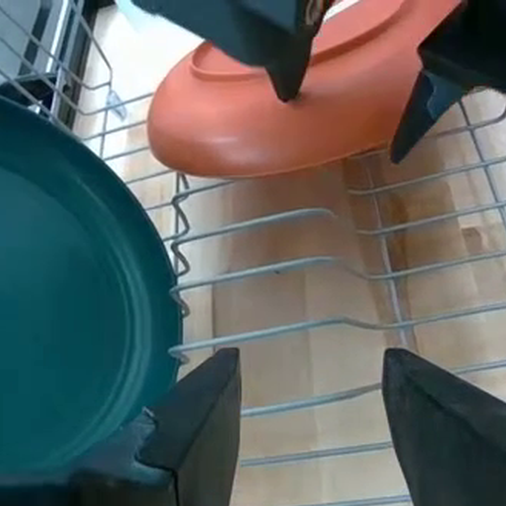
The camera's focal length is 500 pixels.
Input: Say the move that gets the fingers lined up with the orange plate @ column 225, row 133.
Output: 3.0 cm to the left, 4.2 cm up.
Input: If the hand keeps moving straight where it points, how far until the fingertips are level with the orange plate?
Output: 13.0 cm.
